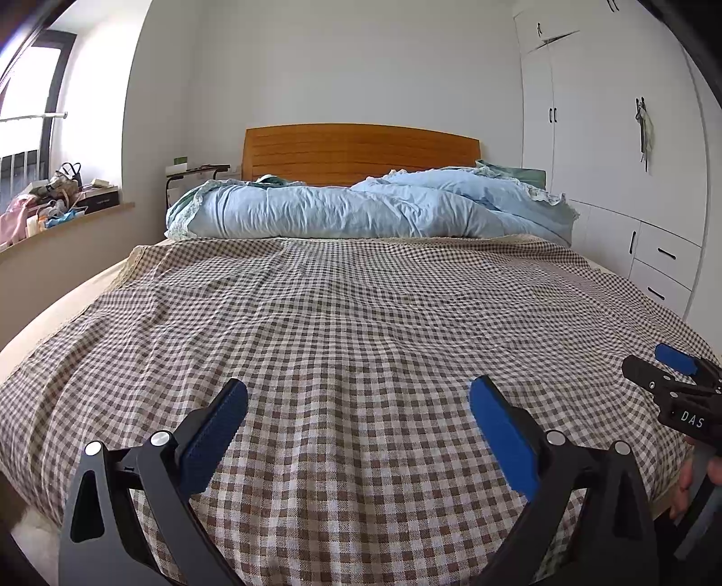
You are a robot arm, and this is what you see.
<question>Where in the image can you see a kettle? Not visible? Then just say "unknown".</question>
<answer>unknown</answer>
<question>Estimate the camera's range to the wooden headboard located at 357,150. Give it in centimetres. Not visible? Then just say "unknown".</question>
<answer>173.4cm</answer>
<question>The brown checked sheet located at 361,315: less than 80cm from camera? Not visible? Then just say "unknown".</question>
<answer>yes</answer>
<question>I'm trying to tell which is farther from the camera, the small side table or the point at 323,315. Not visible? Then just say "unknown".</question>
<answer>the small side table</answer>
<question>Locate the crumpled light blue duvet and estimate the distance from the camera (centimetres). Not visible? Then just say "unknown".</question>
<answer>361,207, 78.0cm</answer>
